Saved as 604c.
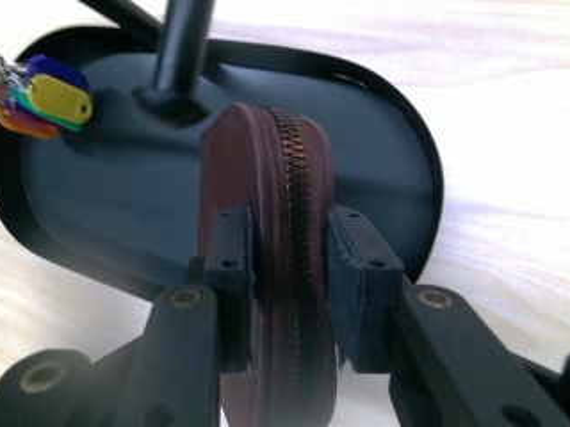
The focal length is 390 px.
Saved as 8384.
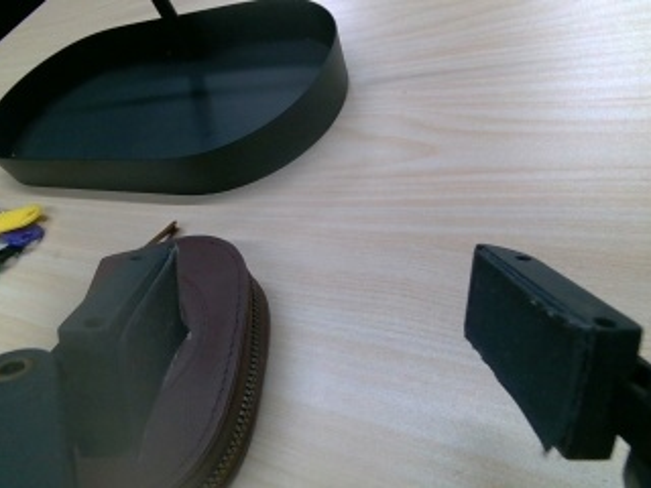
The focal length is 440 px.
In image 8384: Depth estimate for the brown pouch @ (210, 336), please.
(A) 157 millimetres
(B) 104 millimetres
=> (A) 157 millimetres
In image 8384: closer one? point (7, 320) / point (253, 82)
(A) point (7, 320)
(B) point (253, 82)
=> (A) point (7, 320)
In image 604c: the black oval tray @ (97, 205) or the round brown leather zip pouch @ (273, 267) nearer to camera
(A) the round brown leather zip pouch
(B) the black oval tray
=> (A) the round brown leather zip pouch
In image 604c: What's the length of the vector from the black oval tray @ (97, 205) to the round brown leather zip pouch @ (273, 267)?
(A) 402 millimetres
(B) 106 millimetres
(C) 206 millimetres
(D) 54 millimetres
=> (C) 206 millimetres
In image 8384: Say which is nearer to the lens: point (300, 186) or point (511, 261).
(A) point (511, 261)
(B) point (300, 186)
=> (A) point (511, 261)
